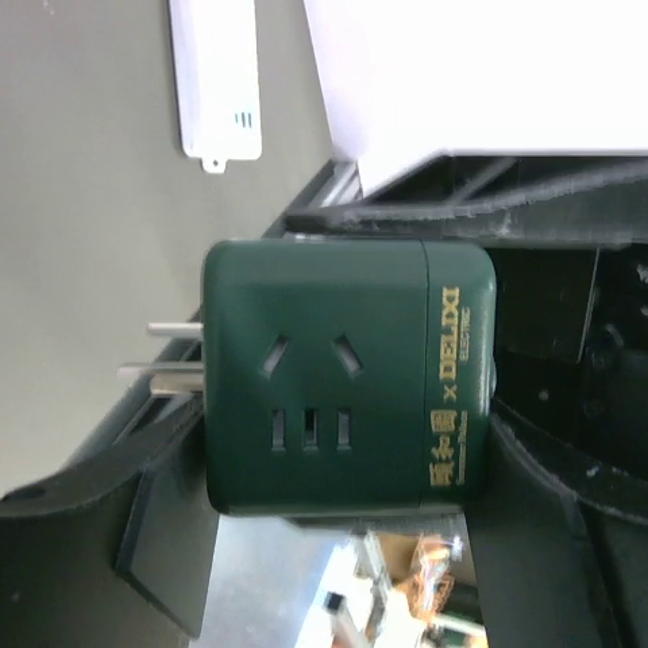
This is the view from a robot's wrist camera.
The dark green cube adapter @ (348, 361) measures 55 mm across.
